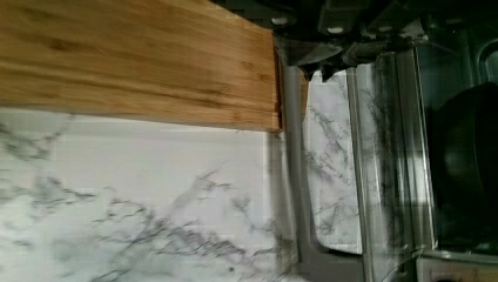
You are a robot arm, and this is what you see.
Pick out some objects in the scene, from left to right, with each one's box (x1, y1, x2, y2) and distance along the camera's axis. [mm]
- wooden cutting board: [0, 0, 282, 130], 271 mm
- black pan: [430, 83, 498, 224], 388 mm

